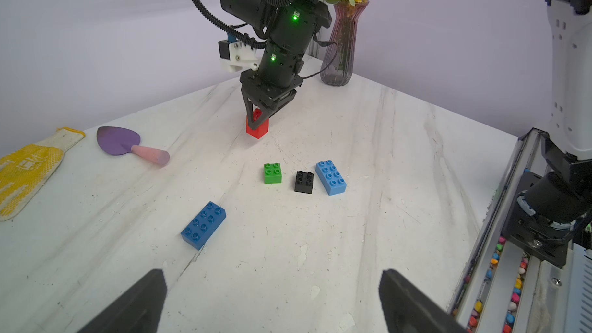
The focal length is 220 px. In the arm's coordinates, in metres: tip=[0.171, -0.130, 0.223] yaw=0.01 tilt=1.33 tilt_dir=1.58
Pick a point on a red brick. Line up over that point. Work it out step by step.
Red brick: pixel (258, 132)
Spot straight below the gripper: below the image
Gap right in the image ≈ -0.035 m
Gap up in the image ≈ 0.320 m
Image right, in the arm's axes = (cos(yaw), sin(yaw)) = (cos(0.01), sin(0.01)) = (1.000, 0.010)
Image up, in the arm's axes = (-sin(yaw), cos(yaw)) = (-0.010, 1.000)
Move = gap right × image right + gap up × image up = -0.035 × (1.000, 0.010) + 0.320 × (-0.010, 1.000) = (-0.038, 0.320) m
Target = tip + move = (0.171, -0.130) + (-0.038, 0.320) = (0.133, 0.190) m
Length of the move = √((-0.038)² + 0.320²) = 0.322 m
Lined up before the move (within 0.02 m)? 0.322 ≥ 0.02, so no
